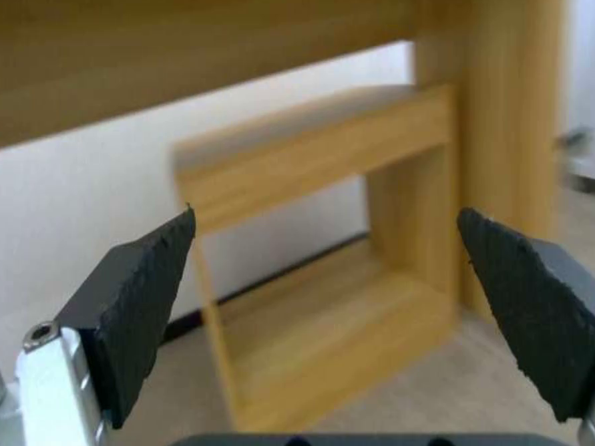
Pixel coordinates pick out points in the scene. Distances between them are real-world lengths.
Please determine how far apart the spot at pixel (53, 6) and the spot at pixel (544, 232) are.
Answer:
approximately 37.5 in
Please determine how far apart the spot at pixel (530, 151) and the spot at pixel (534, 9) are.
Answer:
approximately 7.5 in
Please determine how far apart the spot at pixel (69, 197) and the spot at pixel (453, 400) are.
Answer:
approximately 40.7 in
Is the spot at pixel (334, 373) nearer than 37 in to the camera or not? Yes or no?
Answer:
yes
